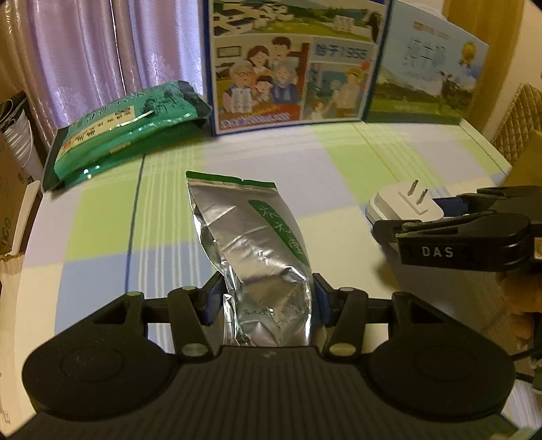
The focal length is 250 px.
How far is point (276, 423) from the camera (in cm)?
3.7
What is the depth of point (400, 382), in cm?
4.3
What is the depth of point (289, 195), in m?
0.244
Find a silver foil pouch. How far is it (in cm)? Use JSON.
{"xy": [249, 233], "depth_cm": 14.0}
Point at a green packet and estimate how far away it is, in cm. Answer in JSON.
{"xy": [111, 135], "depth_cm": 23.2}
